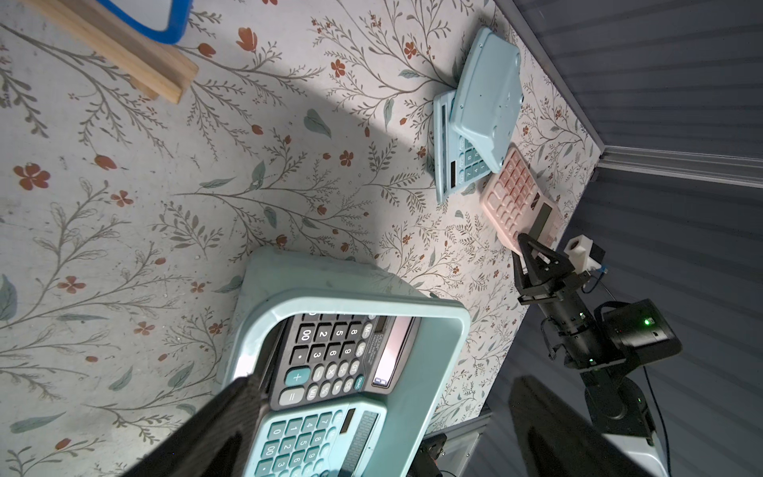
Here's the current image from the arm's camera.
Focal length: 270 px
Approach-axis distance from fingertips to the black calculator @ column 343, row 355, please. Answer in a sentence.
Along the gripper's pointing direction, the black calculator @ column 343, row 355 lies ahead of the fingertips by 12.6 cm.

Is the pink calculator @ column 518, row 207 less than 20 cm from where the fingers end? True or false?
false

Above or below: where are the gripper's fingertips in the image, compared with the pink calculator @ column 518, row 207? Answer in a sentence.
In the image, the gripper's fingertips are below the pink calculator @ column 518, row 207.

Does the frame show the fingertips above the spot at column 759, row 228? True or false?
False.

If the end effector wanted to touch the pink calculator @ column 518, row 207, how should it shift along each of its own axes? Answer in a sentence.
In the end effector's own frame, reaching the pink calculator @ column 518, row 207 takes a move of 23.5 cm to the right, 7.5 cm down and 36.9 cm forward.

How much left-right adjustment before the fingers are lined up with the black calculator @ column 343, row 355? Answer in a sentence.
Lining my fingers up with the black calculator @ column 343, row 355 takes a sideways move of 3.7 cm to the left.

